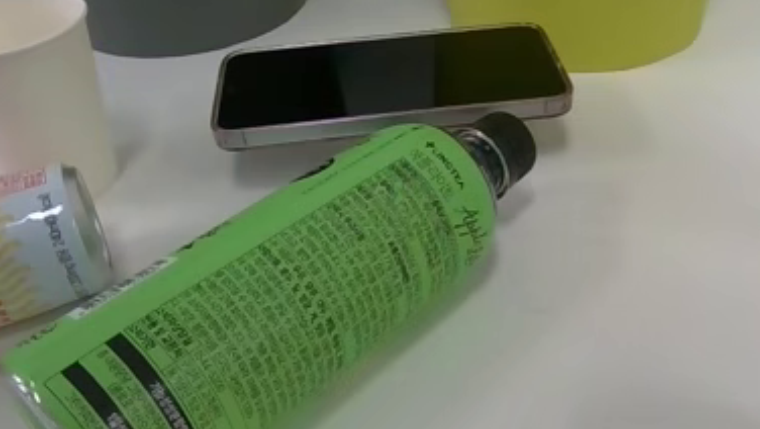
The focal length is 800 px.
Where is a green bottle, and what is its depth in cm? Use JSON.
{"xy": [168, 377], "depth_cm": 21.0}
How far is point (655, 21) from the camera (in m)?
0.435
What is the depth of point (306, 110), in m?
0.350
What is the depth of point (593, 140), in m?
0.392
